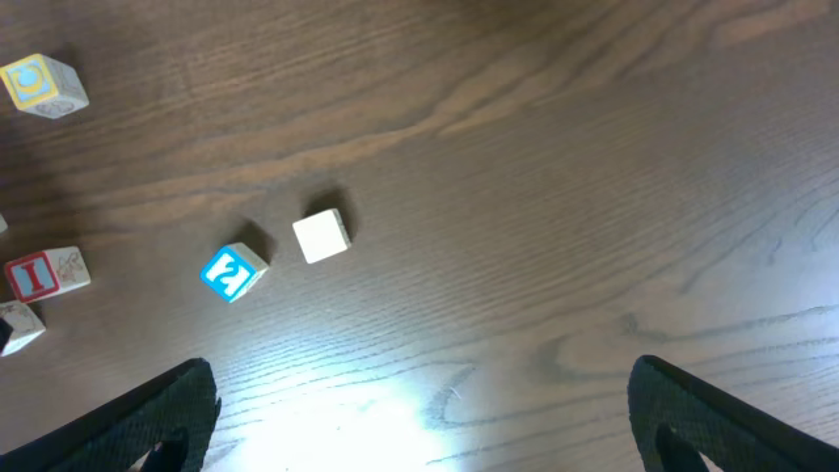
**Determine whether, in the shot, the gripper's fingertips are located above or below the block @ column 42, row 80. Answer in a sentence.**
In the shot, the gripper's fingertips are below the block @ column 42, row 80.

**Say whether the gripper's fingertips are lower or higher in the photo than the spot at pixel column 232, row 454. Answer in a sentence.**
In the photo, the gripper's fingertips appear higher than the spot at pixel column 232, row 454.

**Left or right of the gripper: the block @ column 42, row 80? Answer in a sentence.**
The answer is left.

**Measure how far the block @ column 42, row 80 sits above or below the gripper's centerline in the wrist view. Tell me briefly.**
Just 48mm up.

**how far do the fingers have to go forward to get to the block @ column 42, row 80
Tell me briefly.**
225mm from the fingertips.

